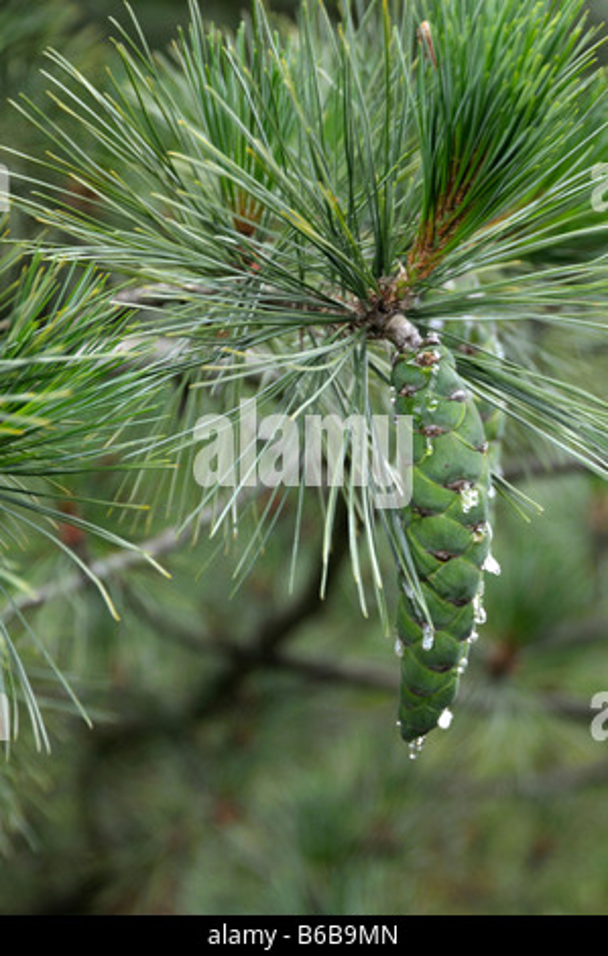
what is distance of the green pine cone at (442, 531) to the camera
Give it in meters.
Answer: I'd say 0.471 meters.
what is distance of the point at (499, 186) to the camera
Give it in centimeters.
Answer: About 49.6 centimeters.
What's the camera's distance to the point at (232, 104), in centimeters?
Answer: The camera is 56.1 centimeters from the point at (232, 104).
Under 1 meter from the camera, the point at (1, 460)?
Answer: Yes
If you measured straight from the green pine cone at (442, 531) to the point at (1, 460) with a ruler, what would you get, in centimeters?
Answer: Roughly 14.3 centimeters.
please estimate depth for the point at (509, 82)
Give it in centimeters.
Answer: I'd estimate 47.1 centimeters.
